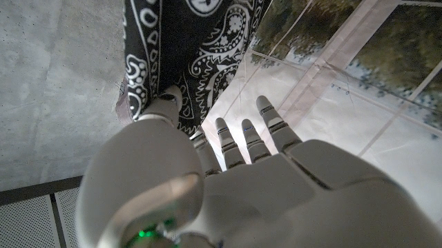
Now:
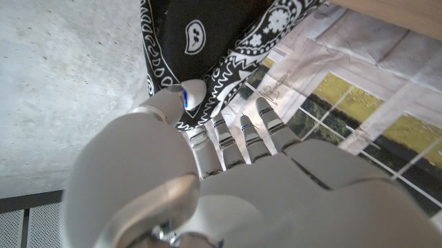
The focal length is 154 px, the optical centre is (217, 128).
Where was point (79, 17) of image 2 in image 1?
out of view
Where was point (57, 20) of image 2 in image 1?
out of view
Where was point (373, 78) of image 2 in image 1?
out of view
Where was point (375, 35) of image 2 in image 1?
out of view
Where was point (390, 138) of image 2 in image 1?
out of view
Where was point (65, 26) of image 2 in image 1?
out of view
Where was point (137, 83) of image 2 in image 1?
[48, 22]
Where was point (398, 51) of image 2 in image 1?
out of view
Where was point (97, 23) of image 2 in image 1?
out of view
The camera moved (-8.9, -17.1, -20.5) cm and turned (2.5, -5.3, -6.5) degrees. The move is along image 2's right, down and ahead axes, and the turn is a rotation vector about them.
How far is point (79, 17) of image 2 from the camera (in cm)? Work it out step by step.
Same point in image 1: out of view, so can't triangulate
Estimated depth ≈ 56.3 cm
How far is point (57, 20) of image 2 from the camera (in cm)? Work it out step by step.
Same point in image 1: out of view, so can't triangulate
Estimated depth ≈ 53.6 cm
